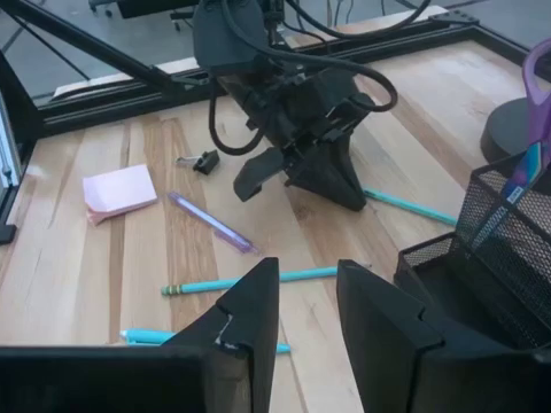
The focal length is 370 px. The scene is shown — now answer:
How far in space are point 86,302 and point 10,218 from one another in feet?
0.60

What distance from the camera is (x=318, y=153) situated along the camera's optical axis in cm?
35.9

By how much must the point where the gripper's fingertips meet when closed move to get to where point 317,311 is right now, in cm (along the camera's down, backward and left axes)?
(6.7, -19.4, -2.4)

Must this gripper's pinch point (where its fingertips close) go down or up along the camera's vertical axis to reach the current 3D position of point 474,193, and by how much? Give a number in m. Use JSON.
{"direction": "up", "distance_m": 0.028}

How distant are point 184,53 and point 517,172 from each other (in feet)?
9.12

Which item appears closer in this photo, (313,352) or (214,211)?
(313,352)

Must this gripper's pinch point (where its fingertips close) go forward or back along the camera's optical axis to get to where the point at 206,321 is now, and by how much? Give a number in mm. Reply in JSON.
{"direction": "back", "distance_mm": 42}

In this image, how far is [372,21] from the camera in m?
0.72

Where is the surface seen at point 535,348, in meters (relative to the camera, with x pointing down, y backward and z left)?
(0.094, -0.244, -0.172)

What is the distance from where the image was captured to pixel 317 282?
0.32 meters

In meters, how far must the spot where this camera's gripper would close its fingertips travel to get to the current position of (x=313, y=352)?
0.19

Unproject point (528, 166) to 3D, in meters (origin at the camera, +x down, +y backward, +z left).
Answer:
(-0.026, -0.245, -0.167)

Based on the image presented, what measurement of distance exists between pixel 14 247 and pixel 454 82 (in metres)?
0.60

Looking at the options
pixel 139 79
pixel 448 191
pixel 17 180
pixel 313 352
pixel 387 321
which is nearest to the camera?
pixel 387 321

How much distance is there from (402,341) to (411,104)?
0.50 meters

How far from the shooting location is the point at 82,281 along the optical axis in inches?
13.79

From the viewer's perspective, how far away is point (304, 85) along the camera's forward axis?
1.099 feet

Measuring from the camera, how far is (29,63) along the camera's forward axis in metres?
2.78

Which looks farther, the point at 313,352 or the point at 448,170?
the point at 448,170

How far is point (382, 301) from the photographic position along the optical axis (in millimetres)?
77

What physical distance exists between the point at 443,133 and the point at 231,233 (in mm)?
288

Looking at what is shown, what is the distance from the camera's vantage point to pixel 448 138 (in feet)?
1.46

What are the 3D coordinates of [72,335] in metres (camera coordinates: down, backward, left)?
(0.110, -0.310, 0.172)

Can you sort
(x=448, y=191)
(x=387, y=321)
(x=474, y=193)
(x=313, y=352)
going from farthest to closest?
(x=448, y=191), (x=313, y=352), (x=474, y=193), (x=387, y=321)

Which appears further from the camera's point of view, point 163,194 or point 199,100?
point 199,100

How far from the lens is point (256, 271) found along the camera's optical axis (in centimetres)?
9.5
